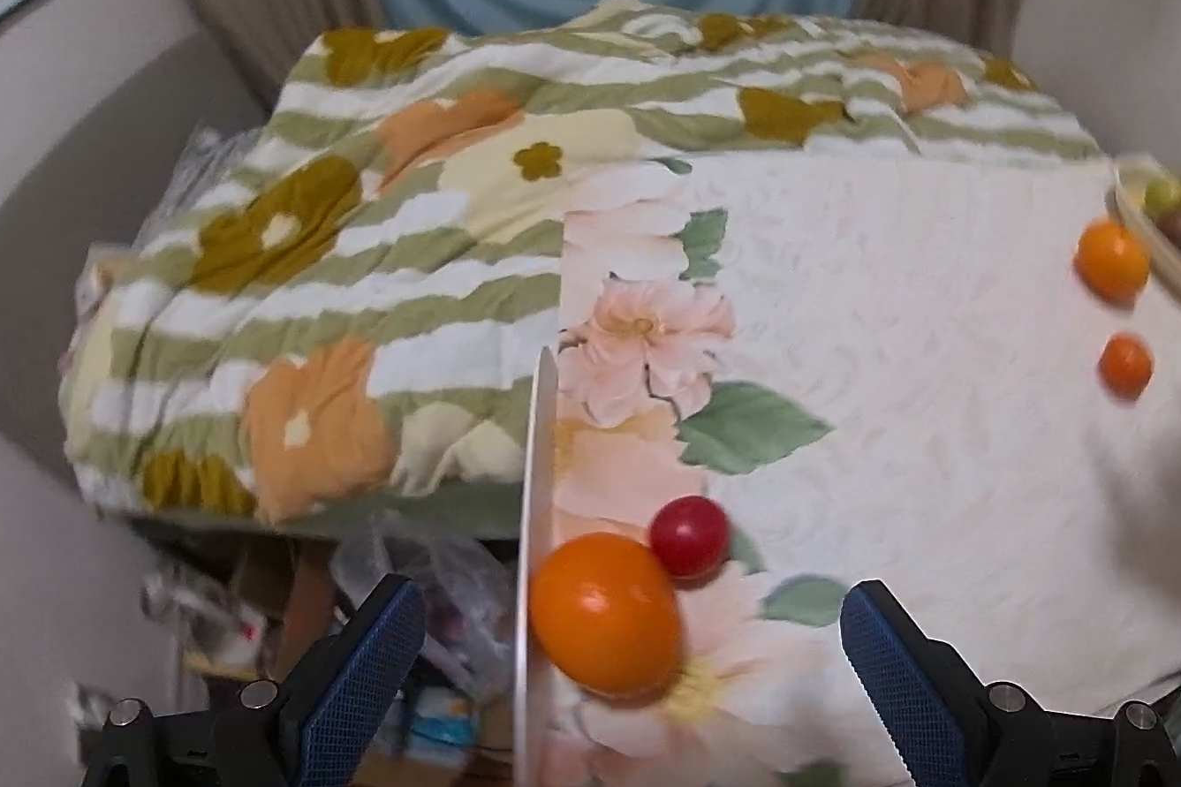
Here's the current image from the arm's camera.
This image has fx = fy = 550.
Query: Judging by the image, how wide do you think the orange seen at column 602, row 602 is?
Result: 48 mm
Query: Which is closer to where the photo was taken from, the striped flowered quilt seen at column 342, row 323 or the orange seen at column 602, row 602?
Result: the orange
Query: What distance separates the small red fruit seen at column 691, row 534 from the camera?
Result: 199 mm
